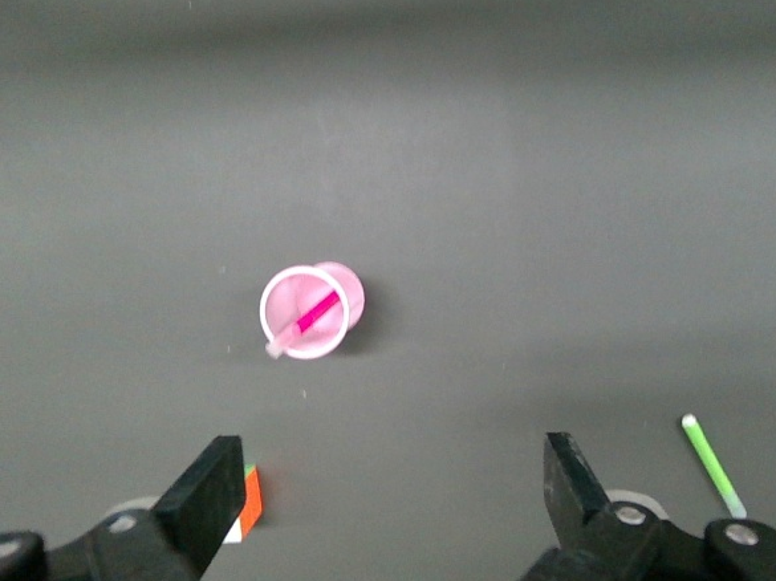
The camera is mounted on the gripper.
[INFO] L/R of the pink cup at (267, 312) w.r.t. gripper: left
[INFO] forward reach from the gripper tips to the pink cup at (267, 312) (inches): 13.6
